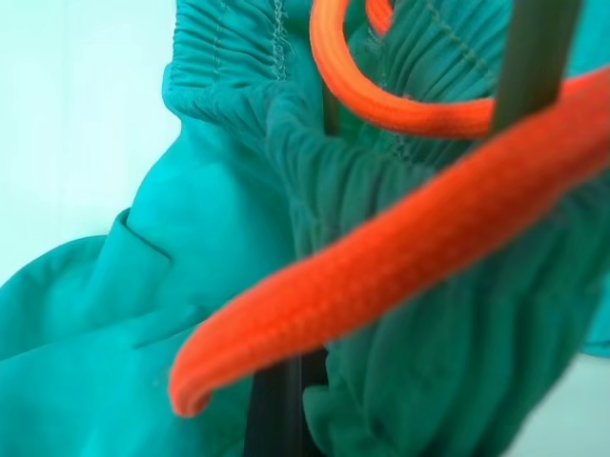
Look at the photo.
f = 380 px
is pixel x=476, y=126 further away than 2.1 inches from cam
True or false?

true

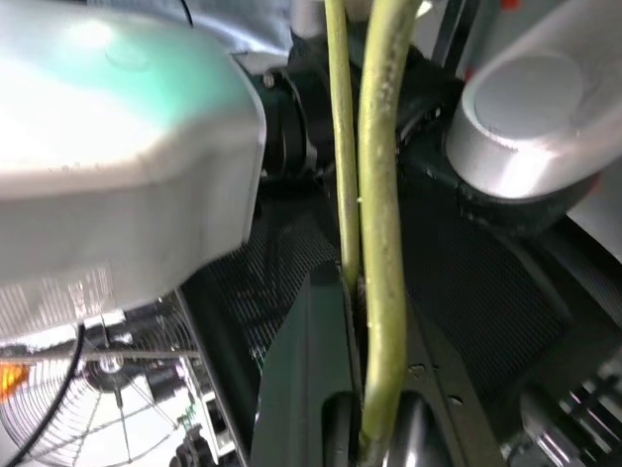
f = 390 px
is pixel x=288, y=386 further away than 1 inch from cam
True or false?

true

